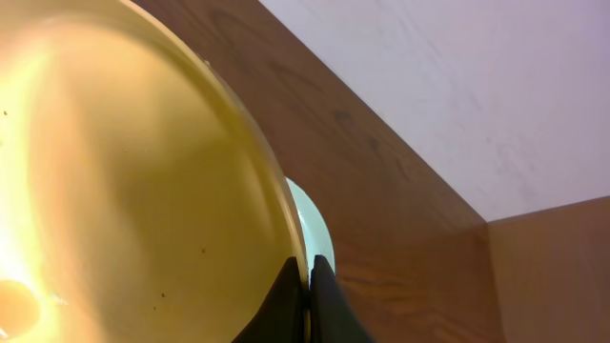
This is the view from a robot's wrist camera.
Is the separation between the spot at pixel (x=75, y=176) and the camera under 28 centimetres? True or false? True
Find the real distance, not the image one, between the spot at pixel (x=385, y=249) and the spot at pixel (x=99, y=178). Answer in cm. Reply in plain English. distance from the spot at pixel (x=385, y=249) to the spot at pixel (x=99, y=178) is roughly 43.7 centimetres
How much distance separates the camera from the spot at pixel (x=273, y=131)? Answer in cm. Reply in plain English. From where the picture was taken, the spot at pixel (x=273, y=131) is about 41.4 centimetres away.
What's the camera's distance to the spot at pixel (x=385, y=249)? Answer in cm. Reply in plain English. The z-distance from the camera to the spot at pixel (x=385, y=249) is 48.4 centimetres.
